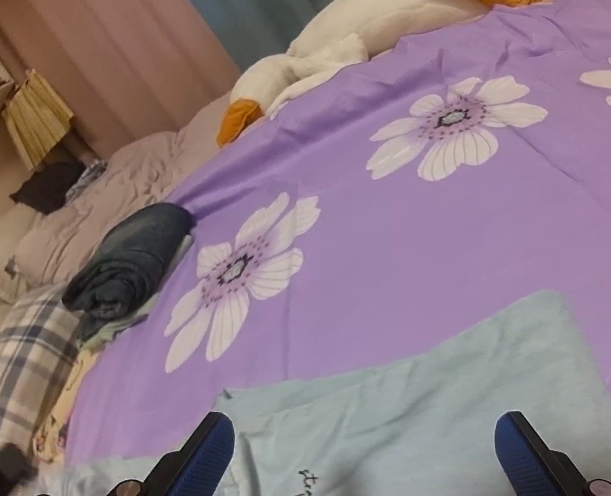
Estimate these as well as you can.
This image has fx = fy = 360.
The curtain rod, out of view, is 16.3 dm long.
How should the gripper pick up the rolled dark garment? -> Grip it gently around the middle of the roll so it doesn't come undone.
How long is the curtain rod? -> The curtain rod is 16.3 dm long.
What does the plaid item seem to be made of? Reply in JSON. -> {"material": "fabric"}
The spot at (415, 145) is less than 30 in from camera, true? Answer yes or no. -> yes
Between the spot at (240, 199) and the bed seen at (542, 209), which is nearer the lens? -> the bed seen at (542, 209)
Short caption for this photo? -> Clothes on a flowered bed
